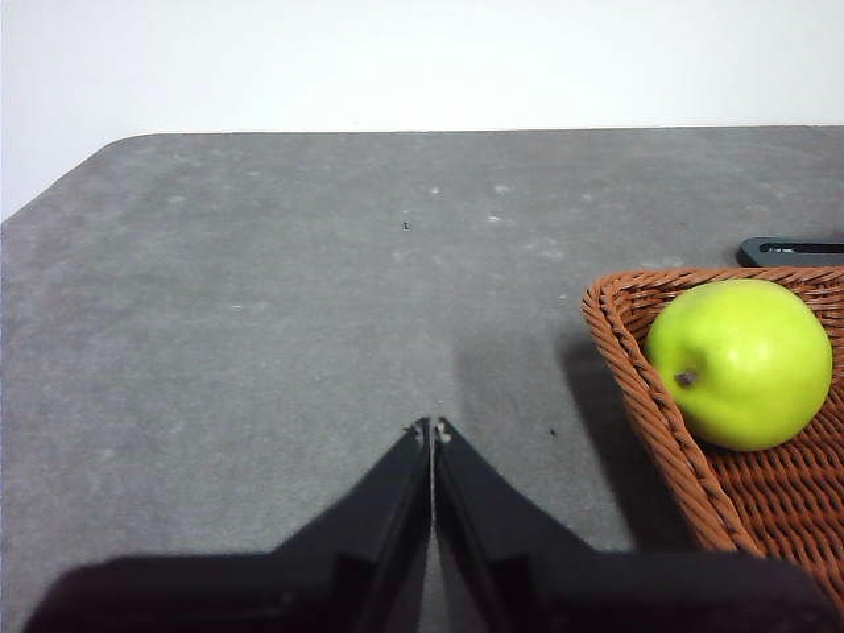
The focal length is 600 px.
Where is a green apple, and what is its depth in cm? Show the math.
Location: (740, 352)
Endpoints: (702, 285), (789, 437)
Apparent size = √((789 - 702)² + (437 - 285)²) = 175 px
Physical size ≈ 7.0 cm
Distance from the camera = focal length · physical size / apparent size = 600 · 7.0 / 175 = 24.0 cm
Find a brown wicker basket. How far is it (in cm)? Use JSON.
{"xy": [772, 501], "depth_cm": 24.4}
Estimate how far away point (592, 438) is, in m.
0.297
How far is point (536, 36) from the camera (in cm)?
68.9
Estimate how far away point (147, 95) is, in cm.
69.8
